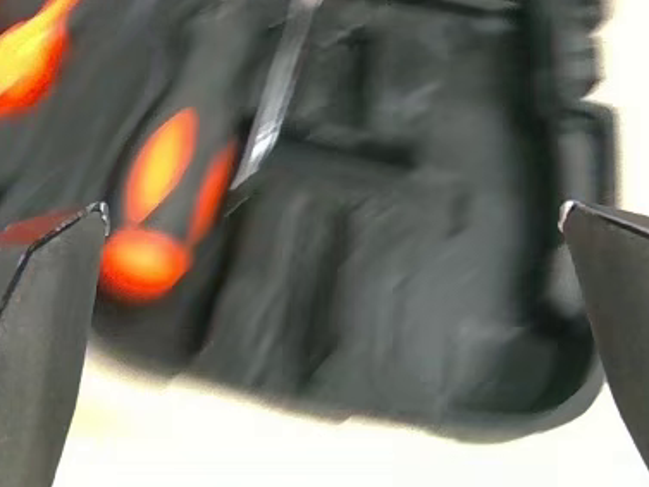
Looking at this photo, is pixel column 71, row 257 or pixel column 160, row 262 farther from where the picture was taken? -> Farther: pixel column 160, row 262
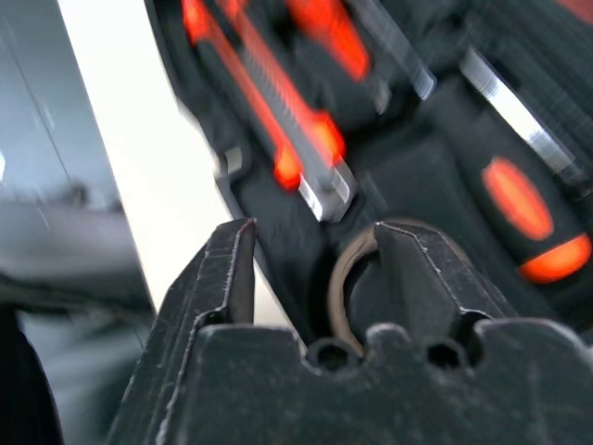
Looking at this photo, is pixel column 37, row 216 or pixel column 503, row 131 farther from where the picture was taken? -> Farther: pixel column 37, row 216
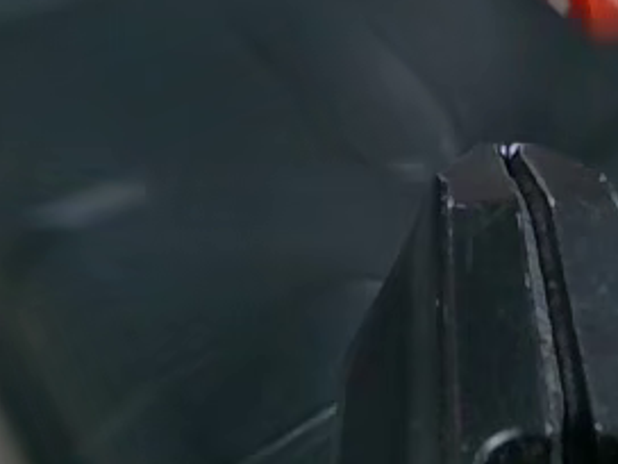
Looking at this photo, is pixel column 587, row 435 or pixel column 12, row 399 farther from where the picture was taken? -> Farther: pixel column 12, row 399
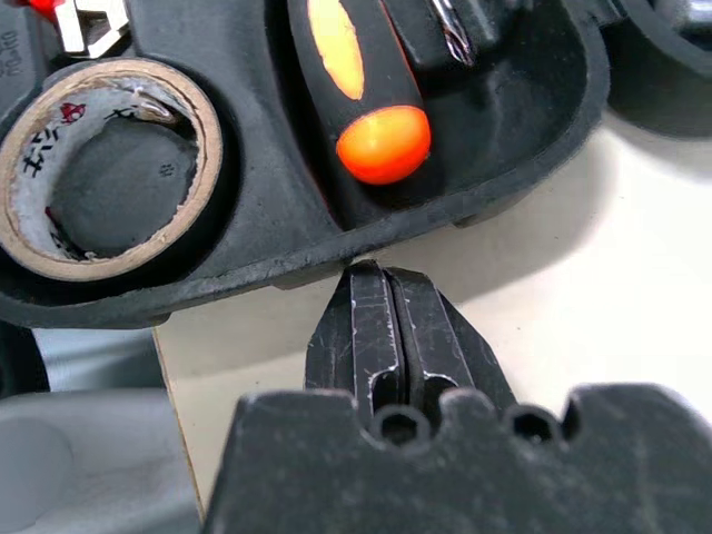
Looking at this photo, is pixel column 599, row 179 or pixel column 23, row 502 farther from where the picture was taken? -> Farther: pixel column 23, row 502
